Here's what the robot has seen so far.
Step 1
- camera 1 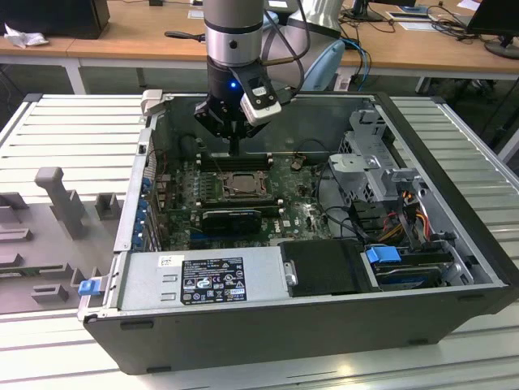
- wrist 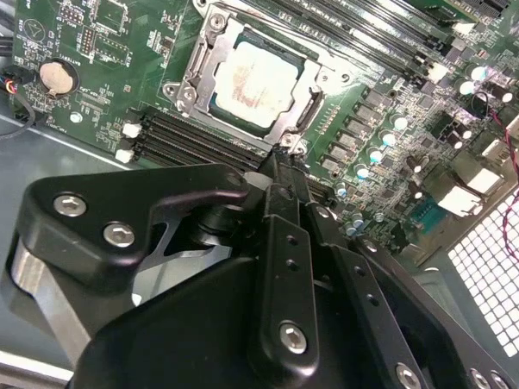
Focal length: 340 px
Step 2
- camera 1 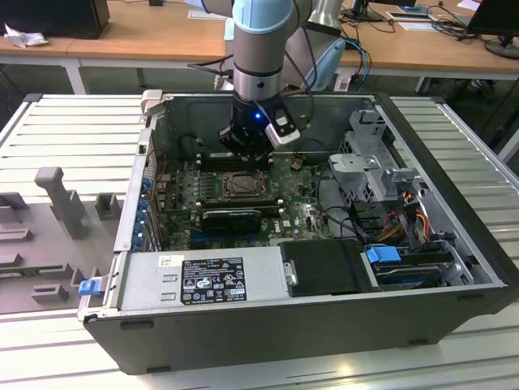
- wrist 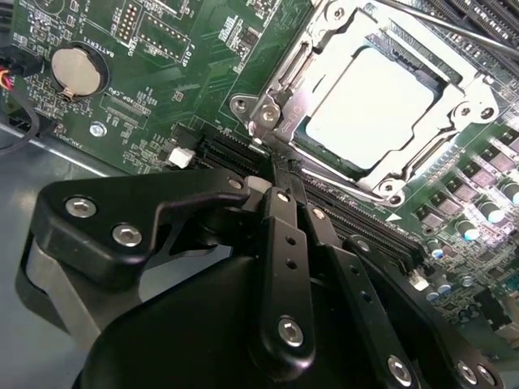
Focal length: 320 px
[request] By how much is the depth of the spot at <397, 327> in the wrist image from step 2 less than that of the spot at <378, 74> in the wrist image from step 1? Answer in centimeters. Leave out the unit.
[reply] 10.8
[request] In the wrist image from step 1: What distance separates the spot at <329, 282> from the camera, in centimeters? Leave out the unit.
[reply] 9.4
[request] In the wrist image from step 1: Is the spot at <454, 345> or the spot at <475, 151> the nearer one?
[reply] spot at <454, 345>
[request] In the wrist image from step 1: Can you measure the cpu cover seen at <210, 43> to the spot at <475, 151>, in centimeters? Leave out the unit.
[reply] 18.0
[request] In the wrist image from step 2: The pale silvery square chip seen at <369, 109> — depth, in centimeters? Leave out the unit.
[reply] 13.4
